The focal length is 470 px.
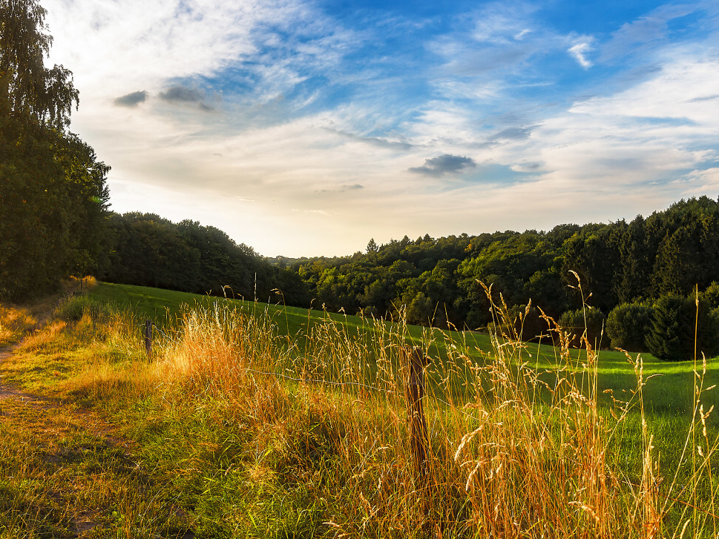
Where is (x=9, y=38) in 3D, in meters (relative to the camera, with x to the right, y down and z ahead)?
(-15.61, -10.39, 21.93)

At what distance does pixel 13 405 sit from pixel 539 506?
24.7 ft

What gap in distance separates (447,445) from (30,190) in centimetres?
2232

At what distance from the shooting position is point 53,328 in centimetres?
1468

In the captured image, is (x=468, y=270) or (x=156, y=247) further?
(x=468, y=270)

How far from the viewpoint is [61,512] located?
12.8 feet

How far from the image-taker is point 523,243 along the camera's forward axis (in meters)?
57.3

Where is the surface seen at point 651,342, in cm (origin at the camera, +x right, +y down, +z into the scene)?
(1694, 423, 2624)

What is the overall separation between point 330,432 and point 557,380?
2.39 meters

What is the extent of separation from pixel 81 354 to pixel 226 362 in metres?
6.72

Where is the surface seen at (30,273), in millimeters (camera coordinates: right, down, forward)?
(-14196, 180, 21430)

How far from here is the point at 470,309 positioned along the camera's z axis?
5256cm

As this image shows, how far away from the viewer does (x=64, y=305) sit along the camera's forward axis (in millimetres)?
18777

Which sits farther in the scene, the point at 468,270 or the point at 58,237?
the point at 468,270

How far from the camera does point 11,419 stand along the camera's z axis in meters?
6.40

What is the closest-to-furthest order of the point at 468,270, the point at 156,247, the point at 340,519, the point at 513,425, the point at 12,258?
the point at 513,425, the point at 340,519, the point at 12,258, the point at 156,247, the point at 468,270

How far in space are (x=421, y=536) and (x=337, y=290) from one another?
193ft

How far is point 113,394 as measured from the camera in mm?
7499

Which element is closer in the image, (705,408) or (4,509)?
(4,509)

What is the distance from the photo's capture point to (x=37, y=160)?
2086cm

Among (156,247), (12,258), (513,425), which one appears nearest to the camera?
(513,425)

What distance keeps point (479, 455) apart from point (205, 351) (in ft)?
16.8

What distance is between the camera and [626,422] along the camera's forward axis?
20.7ft
